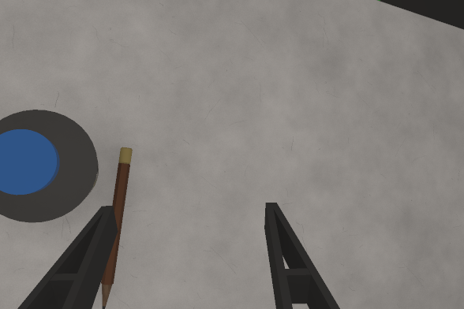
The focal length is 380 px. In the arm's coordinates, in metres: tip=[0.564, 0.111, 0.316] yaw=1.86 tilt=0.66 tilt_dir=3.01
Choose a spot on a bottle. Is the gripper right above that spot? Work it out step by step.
Bottle: at (35, 165)
Spot straight below the gripper: (129, 191)
Gap right in the image ≈ -0.053 m
Gap up in the image ≈ 0.018 m
Image right, in the arm's axes = (cos(yaw), sin(yaw)) = (cos(1.86), sin(1.86)) = (-0.285, 0.958)
Image up, in the arm's axes = (-sin(yaw), cos(yaw)) = (-0.958, -0.285)
Move = gap right × image right + gap up × image up = -0.053 × (-0.285, 0.958) + 0.018 × (-0.958, -0.285) = (-0.002, -0.056) m
Target = tip + move = (0.564, 0.111) + (-0.002, -0.056) = (0.562, 0.055) m
Length of the move = √((-0.002)² + (-0.056)²) = 0.056 m
Lined up (within 0.02 m)? 0.056 ≥ 0.02, so no
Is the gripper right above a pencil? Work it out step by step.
Pencil: at (119, 217)
Spot straight below the gripper: (129, 191)
Gap right in the image ≈ -0.009 m
Gap up in the image ≈ -0.021 m
Image right, in the arm's axes = (cos(yaw), sin(yaw)) = (cos(1.86), sin(1.86)) = (-0.285, 0.958)
Image up, in the arm's axes = (-sin(yaw), cos(yaw)) = (-0.958, -0.285)
Move = gap right × image right + gap up × image up = -0.009 × (-0.285, 0.958) + (-0.021) × (-0.958, -0.285) = (0.023, -0.003) m
Target = tip + move = (0.564, 0.111) + (0.023, -0.003) = (0.587, 0.108) m
Length of the move = √(0.023² + (-0.003)²) = 0.023 m
Lined up (within 0.02 m)? 0.023 ≥ 0.02, so no
